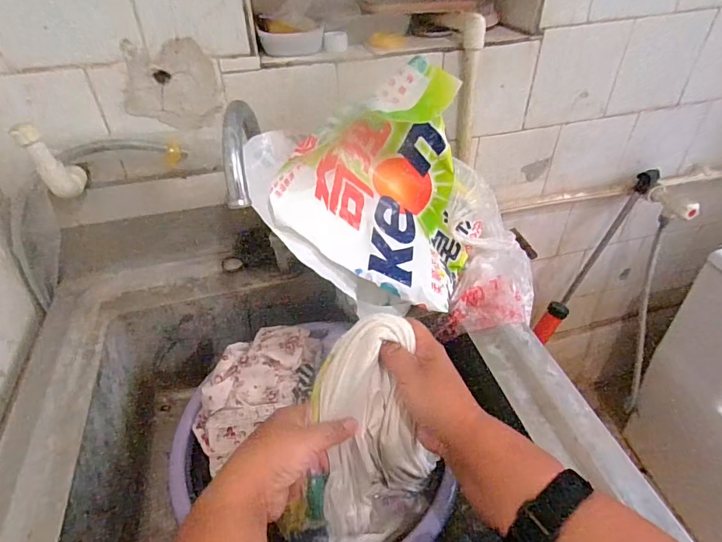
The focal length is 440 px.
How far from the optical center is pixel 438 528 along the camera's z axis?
44.1cm

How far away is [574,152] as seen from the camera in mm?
754

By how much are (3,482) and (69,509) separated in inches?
2.56

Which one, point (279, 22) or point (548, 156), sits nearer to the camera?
point (279, 22)

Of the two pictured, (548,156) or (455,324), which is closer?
(455,324)

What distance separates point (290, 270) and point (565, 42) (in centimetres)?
51.1

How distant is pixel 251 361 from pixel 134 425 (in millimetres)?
193

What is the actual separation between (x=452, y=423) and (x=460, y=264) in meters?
0.277

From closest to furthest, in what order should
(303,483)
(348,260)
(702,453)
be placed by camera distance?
1. (303,483)
2. (348,260)
3. (702,453)

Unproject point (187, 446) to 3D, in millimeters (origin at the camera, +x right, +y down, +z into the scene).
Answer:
(-200, 202, 507)

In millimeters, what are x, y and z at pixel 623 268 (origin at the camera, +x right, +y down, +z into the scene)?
(603, -7, 1010)

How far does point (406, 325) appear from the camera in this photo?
42.7 centimetres

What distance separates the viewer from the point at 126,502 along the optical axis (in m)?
0.534

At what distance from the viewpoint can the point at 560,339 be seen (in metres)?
1.128

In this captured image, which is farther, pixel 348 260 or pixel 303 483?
pixel 348 260

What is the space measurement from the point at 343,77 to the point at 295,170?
18.8 centimetres

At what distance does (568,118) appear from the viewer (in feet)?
2.325

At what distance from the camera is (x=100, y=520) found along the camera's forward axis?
46.3 cm

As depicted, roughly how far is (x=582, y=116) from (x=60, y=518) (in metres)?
0.845

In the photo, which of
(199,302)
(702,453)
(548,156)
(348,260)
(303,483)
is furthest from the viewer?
(702,453)

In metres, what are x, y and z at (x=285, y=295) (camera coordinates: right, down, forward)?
(-0.111, 0.036, 0.646)

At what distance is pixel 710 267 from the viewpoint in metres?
0.789

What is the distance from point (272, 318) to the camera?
0.656 m
